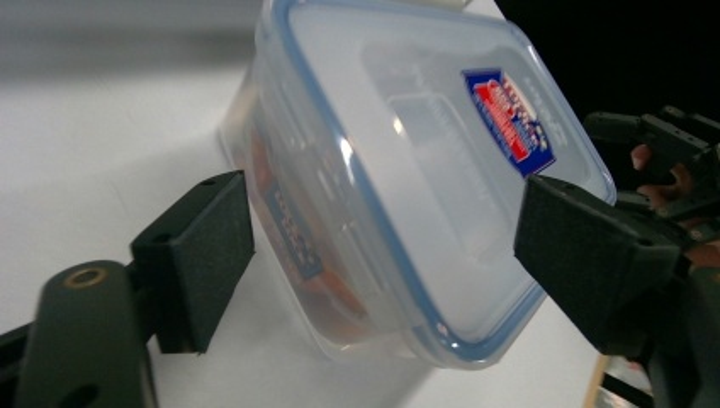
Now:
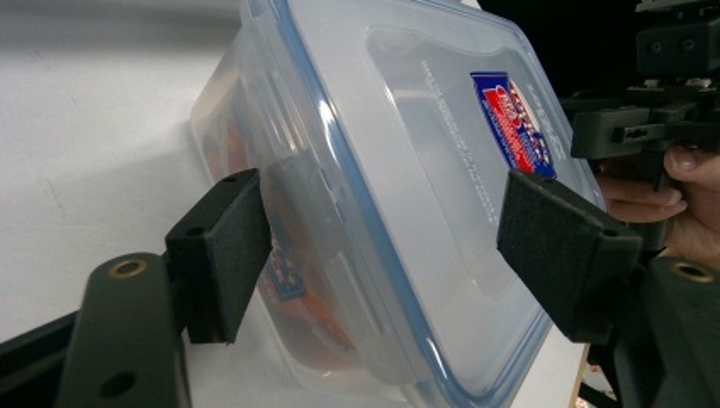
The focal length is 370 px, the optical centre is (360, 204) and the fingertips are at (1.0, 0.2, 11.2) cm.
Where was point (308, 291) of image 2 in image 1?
[325, 268]
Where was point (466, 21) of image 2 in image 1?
[457, 24]
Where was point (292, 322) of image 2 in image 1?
[315, 298]
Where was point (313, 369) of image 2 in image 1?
[336, 343]
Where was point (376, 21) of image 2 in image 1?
[369, 34]
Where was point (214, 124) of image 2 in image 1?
[240, 133]
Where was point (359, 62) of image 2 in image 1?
[354, 71]
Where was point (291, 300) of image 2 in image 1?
[312, 278]
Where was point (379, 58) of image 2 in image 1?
[373, 67]
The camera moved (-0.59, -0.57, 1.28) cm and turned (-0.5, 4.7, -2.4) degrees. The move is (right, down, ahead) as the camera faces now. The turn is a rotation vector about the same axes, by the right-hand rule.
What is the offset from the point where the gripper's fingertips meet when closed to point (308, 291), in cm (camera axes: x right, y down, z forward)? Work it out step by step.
In image 1: (325, 268)
Lens distortion: small
With the camera's turn undone = (325, 268) rotated by (0.5, -4.7, 2.4) degrees = (292, 263)
Disparity in y = 263 - 291 = -28 px
Pixels from centre = 263 - 204 = 59 px
Depth = (focal length * move down - pixels from centre * move ahead) / disparity = (370 * (-0.57) - 59 * 1.28) / (-28) = (-210.9 - 75.52) / (-28) = -286.42 / (-28) = 10.2 cm
Right of the camera = (x - centre x) * depth / focal length = (308 - 360) * 10.2 / 370 = -1.4 cm
Down from the camera = (y - centre y) * depth / focal length = (291 - 204) * 10.2 / 370 = 2.4 cm
Offset = (right, down, depth) - fingertips = (-1.4, 2.4, 10.2) - (1.0, 0.2, 11.2) = (-2.4, 2.2, -1.0) cm
Is that point where the fingertips would close? no
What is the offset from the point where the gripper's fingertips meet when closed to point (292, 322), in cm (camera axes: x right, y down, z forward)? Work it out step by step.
In image 1: (315, 298)
Lens distortion: small
With the camera's turn undone = (315, 298) rotated by (0.5, -4.7, 2.4) degrees = (280, 293)
Disparity in y = 293 - 322 = -29 px
Pixels from centre = 293 - 204 = 89 px
Depth = (focal length * move down - pixels from centre * move ahead) / disparity = (370 * (-0.57) - 89 * 1.28) / (-29) = (-210.9 - 113.92) / (-29) = -324.82 / (-29) = 11.2 cm
Right of the camera = (x - centre x) * depth / focal length = (292 - 360) * 11.2 / 370 = -2.1 cm
Down from the camera = (y - centre y) * depth / focal length = (322 - 204) * 11.2 / 370 = 3.6 cm
Offset = (right, down, depth) - fingertips = (-2.1, 3.6, 11.2) - (1.0, 0.2, 11.2) = (-3.1, 3.4, 0.0) cm
Is that point where the fingertips would close? no
